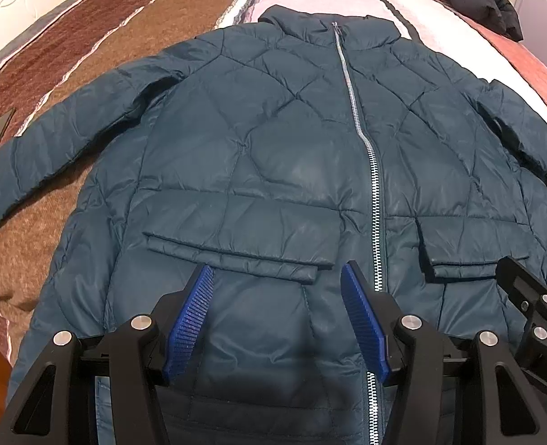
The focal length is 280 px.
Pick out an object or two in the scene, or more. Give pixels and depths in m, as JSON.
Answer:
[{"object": "dark teal quilted jacket", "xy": [277, 157], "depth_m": 0.223}, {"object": "zipper", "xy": [376, 206], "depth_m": 0.212}]

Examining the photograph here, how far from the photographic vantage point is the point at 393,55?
350 mm

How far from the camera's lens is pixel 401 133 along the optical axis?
254 mm

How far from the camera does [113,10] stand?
56.5cm

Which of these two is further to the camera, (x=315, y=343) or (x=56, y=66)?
(x=56, y=66)

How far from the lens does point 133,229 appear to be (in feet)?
0.636

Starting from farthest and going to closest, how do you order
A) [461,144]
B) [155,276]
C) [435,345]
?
[461,144]
[155,276]
[435,345]

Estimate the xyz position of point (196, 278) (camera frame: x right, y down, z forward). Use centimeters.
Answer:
(-3.0, 2.2, 10.4)

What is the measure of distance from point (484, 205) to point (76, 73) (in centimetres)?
67.1

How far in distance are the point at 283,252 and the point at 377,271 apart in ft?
0.235

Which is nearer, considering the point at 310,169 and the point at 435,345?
the point at 435,345

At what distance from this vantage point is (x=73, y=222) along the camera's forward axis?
8.03 inches

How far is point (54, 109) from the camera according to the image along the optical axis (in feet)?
0.886

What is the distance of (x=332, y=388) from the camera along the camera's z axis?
15.7 centimetres

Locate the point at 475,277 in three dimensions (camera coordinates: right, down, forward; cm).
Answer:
(17.1, 5.1, 18.7)

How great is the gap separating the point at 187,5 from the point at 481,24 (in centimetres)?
101.7

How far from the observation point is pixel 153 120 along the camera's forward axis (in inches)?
10.17

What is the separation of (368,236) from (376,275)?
1.24 inches
